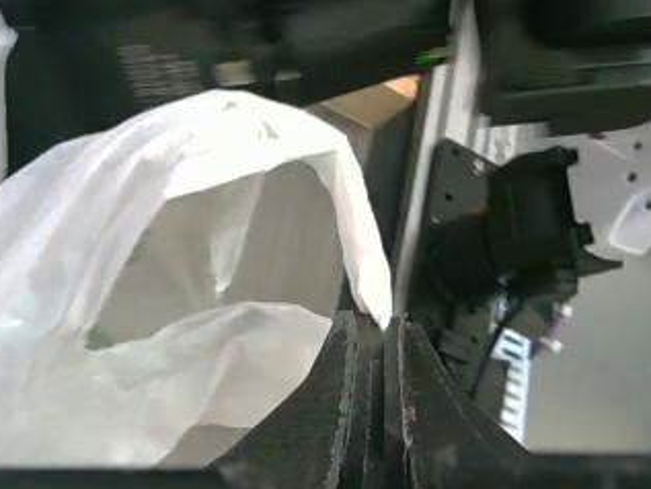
From the viewpoint of this photo, the point at <444, 446> is 8.5 cm away.
Along the camera's viewing axis, the point at <136, 81> is 20.9 cm out.
Of the point at <417, 95> and the point at <522, 95>, the more remote from the camera is the point at <417, 95>.
Between the point at <257, 44> and the point at <428, 438>, the one more in the foreground is the point at <428, 438>.
